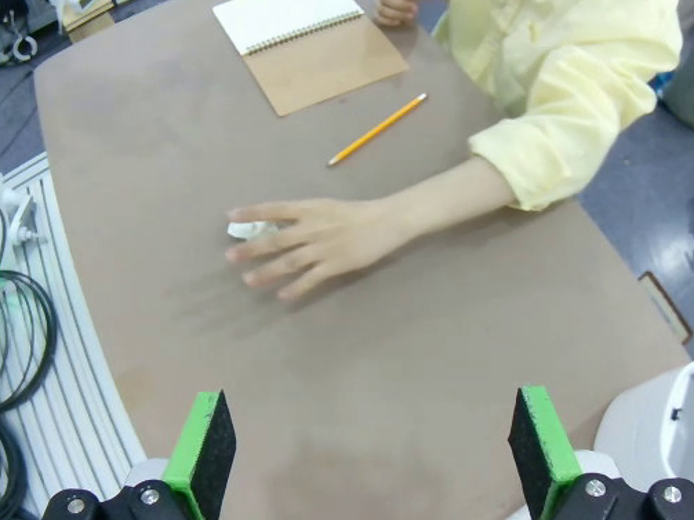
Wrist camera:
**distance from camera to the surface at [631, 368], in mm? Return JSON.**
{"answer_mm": 511}

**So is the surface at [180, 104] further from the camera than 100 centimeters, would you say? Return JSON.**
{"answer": false}

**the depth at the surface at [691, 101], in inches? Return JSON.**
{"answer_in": 68.4}

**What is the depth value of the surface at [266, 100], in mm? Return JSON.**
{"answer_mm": 657}

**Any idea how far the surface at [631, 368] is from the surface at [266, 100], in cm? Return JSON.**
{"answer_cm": 57.9}

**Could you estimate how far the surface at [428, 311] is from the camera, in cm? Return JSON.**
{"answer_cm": 53.9}

